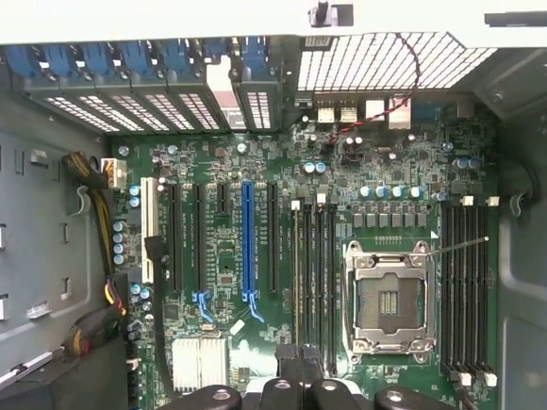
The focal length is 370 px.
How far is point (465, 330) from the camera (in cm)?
31.2
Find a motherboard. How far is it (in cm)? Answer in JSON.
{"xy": [303, 239], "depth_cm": 31.3}
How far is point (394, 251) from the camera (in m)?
0.313
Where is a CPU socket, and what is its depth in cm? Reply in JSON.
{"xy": [389, 291], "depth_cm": 31.1}
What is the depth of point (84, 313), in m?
0.285
